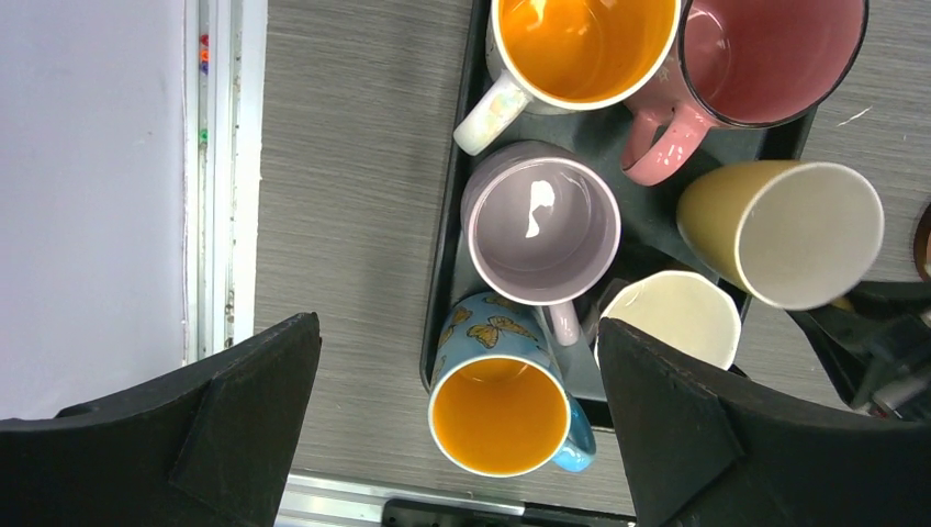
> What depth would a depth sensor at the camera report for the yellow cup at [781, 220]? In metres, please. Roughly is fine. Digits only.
0.28
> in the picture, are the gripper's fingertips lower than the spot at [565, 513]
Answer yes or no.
No.
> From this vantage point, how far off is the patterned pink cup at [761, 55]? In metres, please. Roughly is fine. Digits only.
0.28
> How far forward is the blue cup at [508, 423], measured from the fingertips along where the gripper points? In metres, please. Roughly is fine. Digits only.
0.04
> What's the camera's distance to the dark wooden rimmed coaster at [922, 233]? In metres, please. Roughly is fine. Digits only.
0.36
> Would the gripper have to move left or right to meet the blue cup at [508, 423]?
right
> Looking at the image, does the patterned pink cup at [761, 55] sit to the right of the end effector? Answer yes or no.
Yes.
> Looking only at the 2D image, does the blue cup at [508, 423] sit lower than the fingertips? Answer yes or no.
Yes.
